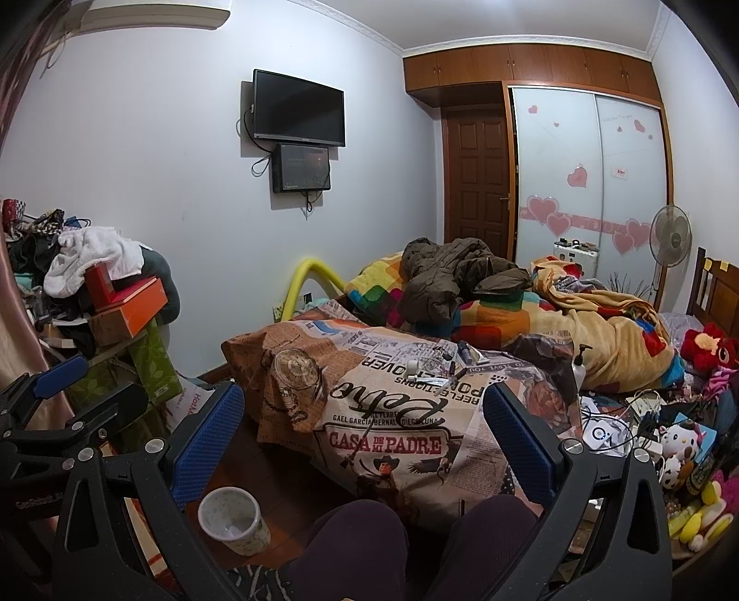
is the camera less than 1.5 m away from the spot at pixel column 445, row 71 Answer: No.
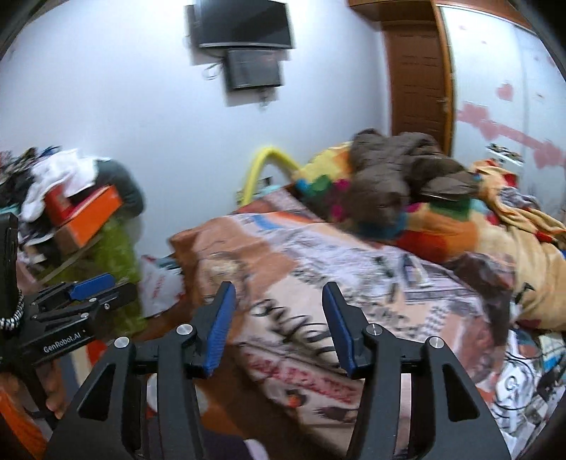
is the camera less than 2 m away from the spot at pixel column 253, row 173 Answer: Yes.
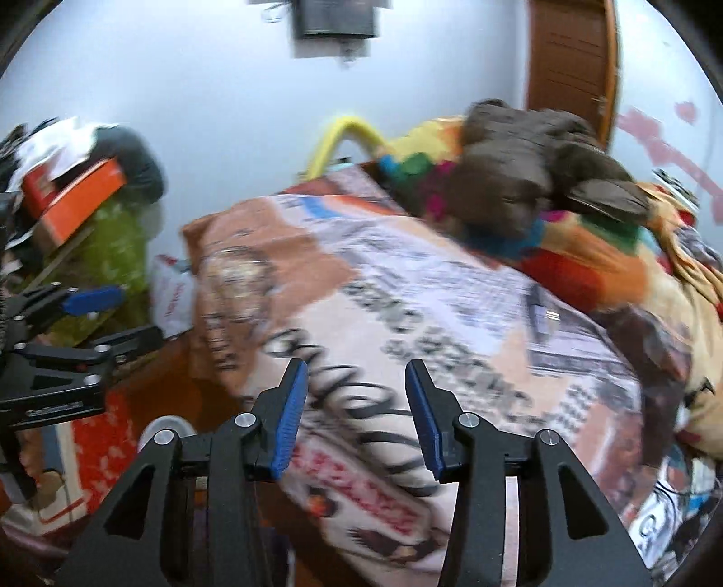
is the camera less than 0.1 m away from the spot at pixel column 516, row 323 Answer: No.
